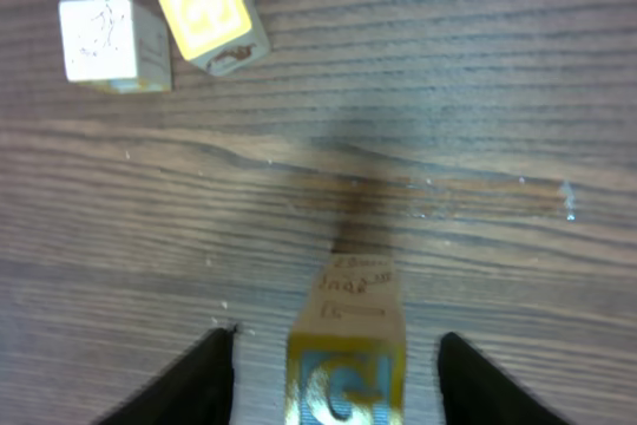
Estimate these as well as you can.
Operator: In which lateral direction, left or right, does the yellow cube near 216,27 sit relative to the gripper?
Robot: left
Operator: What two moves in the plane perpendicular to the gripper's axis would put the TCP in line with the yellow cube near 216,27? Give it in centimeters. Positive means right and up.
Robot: [-5.0, 7.4]
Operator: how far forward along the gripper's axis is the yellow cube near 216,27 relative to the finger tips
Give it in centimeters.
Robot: 9.0
